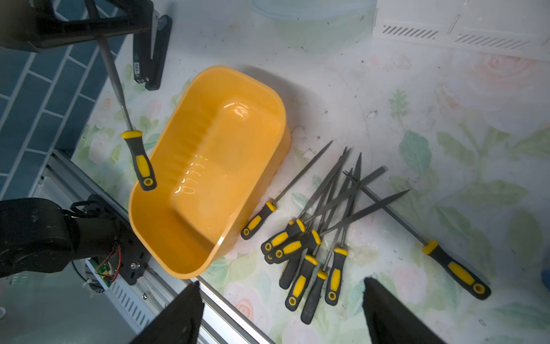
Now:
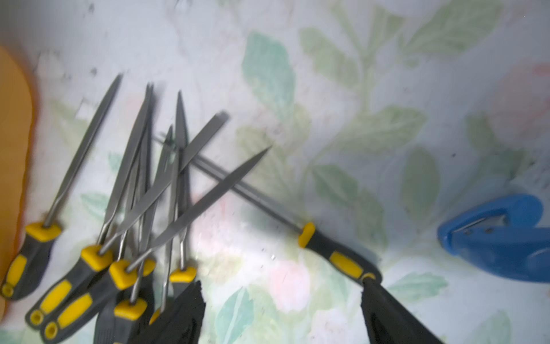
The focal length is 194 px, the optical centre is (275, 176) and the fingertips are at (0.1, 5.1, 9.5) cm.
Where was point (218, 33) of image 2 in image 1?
[389, 129]
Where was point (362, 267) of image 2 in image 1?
[474, 278]
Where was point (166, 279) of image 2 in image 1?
[330, 251]
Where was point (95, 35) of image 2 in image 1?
[324, 123]
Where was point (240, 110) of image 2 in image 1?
[394, 167]
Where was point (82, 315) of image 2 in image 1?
[296, 250]
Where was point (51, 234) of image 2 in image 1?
[274, 209]
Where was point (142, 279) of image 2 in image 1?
[318, 246]
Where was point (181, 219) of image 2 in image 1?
[348, 219]
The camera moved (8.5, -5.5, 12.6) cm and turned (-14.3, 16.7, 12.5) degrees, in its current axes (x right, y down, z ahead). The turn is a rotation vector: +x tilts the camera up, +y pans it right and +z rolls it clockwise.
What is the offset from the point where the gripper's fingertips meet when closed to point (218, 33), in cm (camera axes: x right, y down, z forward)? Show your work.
Same point in image 1: (389, 129)
Lens distortion: small
Without the rotation = (389, 129) rotated by (14.3, -16.7, -12.5) degrees = (313, 64)
Disparity in x = 313 - 218 = 95 px
Pixels from centre = 313 - 275 = 38 px
Depth = (focal length * move right - pixels from centre * move ahead) / disparity = (194 * 8.5 - 38 * 12.6) / 95 = (1649 - 478.8) / 95 = 1170.2 / 95 = 12.3 cm
Right of the camera ≈ -3.6 cm
Down from the camera ≈ -8.5 cm
Offset = (right, down, depth) - fingertips = (-3.6, -8.5, 12.3) - (0.1, 5.1, 9.5) = (-3.7, -13.6, 2.8) cm
Between the fingers? no
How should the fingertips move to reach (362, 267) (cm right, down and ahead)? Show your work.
Same point in image 1: (474, 278)
Lens distortion: small
Without the rotation = (474, 278) rotated by (14.3, -16.7, -12.5) degrees = (383, 181)
Disparity in y = 181 - 267 = -86 px
Pixels from centre = 181 - 176 = 5 px
Depth = (focal length * move down - pixels from centre * move ahead) / disparity = (194 * (-5.5) - 5 * 12.6) / (-86) = (-1067 - 63) / (-86) = -1130 / (-86) = 13.1 cm
Right of the camera ≈ 5.9 cm
Down from the camera ≈ 5.7 cm
Offset = (right, down, depth) - fingertips = (5.9, 5.7, 13.1) - (0.1, 5.1, 9.5) = (5.8, 0.6, 3.6) cm
Between the fingers? no
